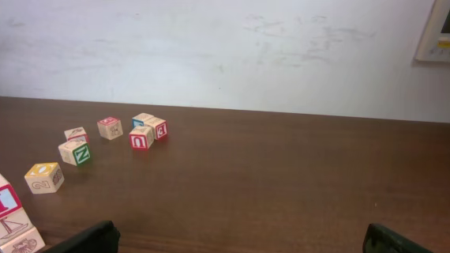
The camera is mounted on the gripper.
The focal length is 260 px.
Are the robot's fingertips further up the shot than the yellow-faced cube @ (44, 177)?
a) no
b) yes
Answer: a
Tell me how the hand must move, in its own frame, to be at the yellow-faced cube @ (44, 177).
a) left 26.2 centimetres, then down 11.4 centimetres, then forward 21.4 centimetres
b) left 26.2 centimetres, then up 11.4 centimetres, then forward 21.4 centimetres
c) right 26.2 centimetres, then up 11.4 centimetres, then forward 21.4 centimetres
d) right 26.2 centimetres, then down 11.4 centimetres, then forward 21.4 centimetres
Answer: a
